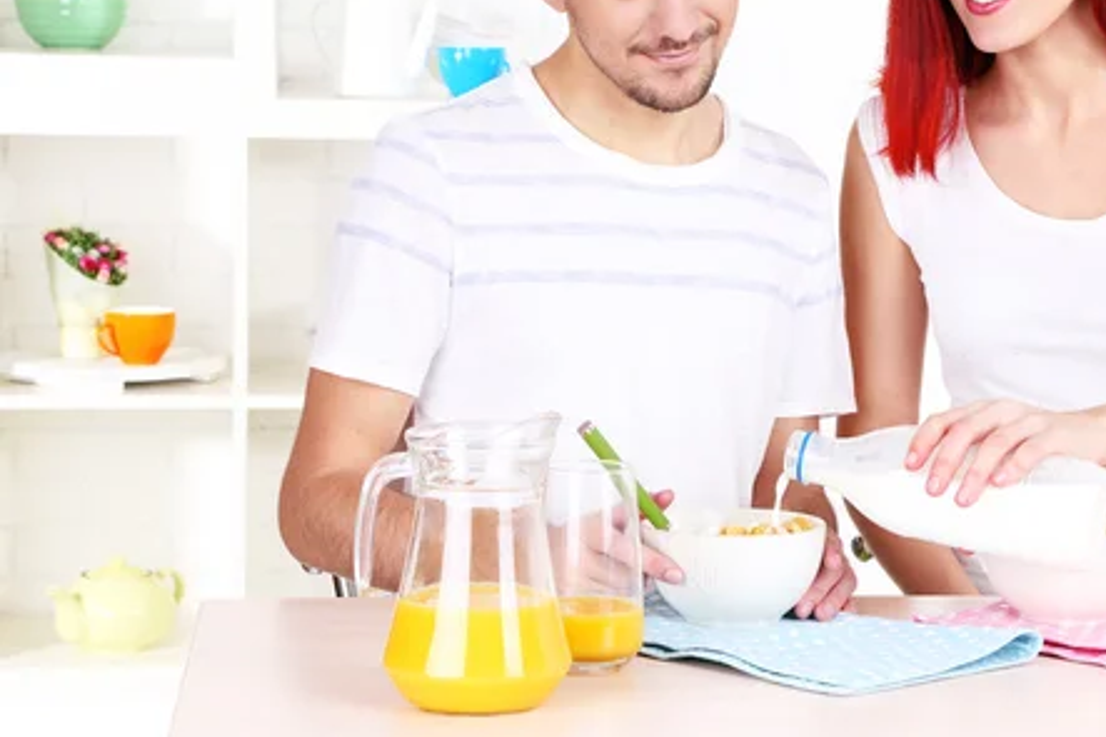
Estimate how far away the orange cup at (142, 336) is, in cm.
367.4
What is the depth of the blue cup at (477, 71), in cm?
360.5
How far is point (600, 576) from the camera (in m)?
1.560
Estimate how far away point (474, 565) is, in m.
1.440
